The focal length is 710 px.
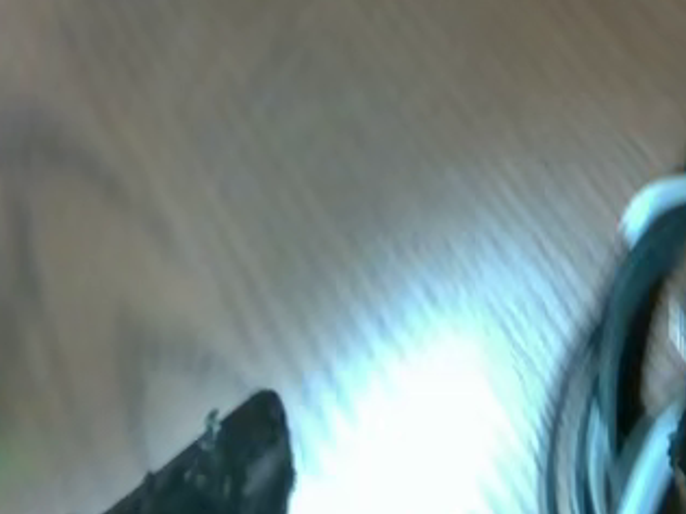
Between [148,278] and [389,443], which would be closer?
[389,443]

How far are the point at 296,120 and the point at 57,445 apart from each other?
14.8 centimetres

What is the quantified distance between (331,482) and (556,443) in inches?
2.77

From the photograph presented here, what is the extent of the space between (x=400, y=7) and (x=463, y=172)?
0.05 m

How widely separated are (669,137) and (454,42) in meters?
0.06

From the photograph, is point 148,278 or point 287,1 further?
point 148,278

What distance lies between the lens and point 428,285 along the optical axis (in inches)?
7.64

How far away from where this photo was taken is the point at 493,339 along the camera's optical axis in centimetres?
18.6

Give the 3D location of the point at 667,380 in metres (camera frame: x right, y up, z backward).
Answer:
(0.079, -0.031, -0.164)

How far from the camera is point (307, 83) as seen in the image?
0.21 meters

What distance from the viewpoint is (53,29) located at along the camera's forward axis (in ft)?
0.85

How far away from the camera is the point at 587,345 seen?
0.17m

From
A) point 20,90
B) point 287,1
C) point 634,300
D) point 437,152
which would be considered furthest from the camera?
point 20,90

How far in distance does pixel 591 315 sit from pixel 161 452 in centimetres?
15.0

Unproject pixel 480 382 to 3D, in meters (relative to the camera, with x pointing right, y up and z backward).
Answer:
(0.037, -0.034, -0.189)

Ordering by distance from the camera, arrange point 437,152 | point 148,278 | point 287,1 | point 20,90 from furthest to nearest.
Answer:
point 20,90 > point 148,278 > point 287,1 > point 437,152

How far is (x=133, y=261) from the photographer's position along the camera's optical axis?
248 mm

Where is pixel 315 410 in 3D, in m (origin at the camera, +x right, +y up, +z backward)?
(-0.007, -0.045, -0.216)

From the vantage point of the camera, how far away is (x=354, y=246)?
8.08 inches

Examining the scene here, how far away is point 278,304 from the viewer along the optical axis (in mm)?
220

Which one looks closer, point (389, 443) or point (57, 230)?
point (389, 443)

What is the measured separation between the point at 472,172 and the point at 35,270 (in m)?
0.17

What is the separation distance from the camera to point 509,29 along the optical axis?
176 millimetres
